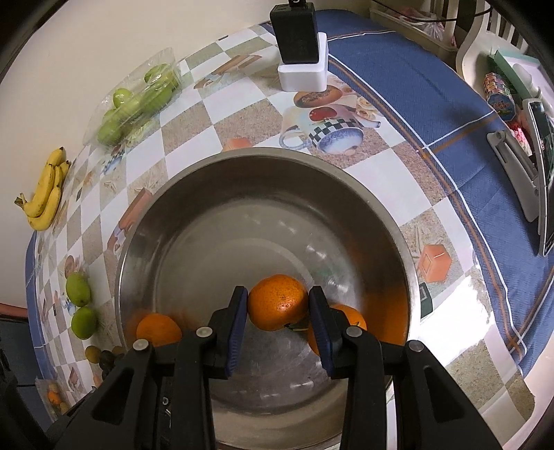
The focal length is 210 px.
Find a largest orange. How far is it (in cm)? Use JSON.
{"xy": [277, 302], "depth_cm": 11.0}
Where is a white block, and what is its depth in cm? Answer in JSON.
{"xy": [295, 77], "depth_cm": 17.2}
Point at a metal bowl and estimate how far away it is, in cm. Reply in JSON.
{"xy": [245, 216], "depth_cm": 16.9}
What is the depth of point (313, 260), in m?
0.151
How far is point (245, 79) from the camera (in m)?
0.213
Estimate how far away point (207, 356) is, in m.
0.069
